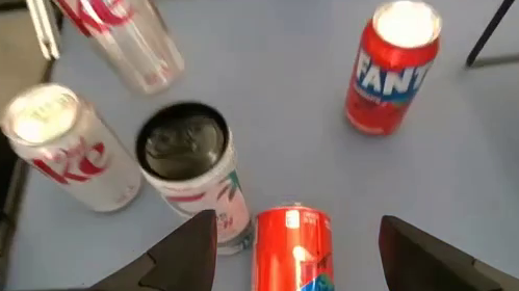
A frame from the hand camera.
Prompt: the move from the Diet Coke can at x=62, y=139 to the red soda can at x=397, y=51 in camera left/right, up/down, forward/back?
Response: right by 9.9 inches, up by 2.9 inches, forward by 1.0 inches

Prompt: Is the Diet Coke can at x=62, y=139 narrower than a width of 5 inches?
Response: yes

